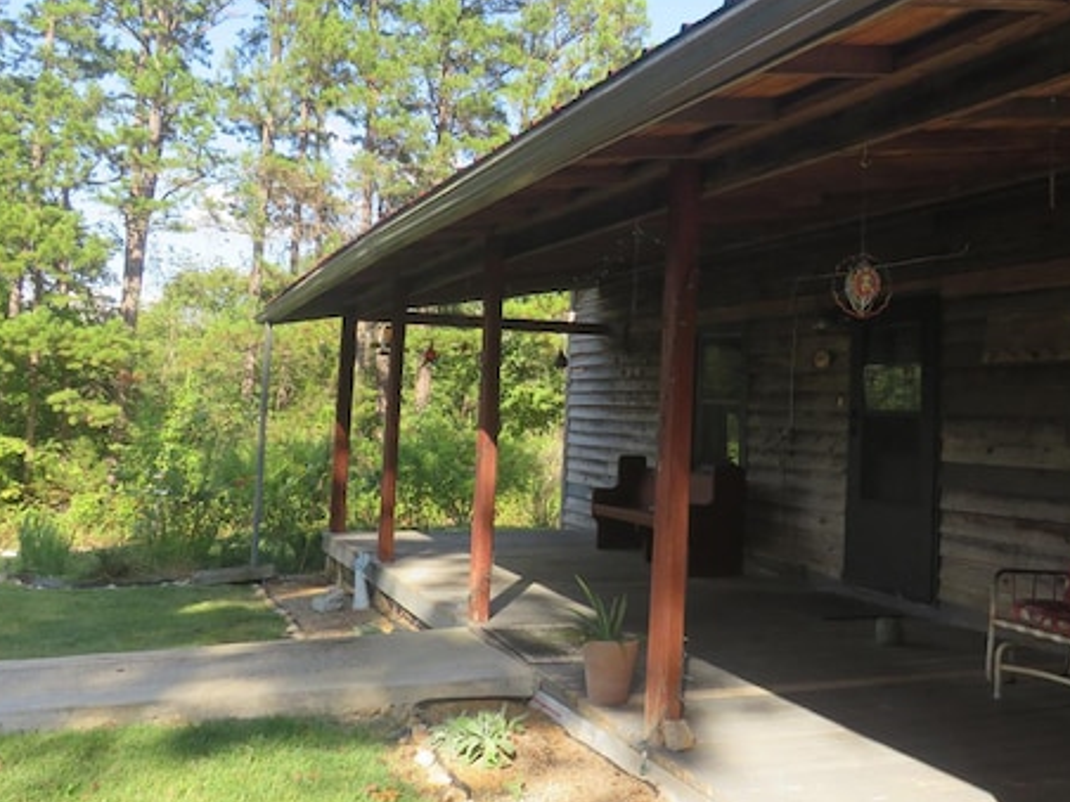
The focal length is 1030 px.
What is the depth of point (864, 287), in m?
4.61
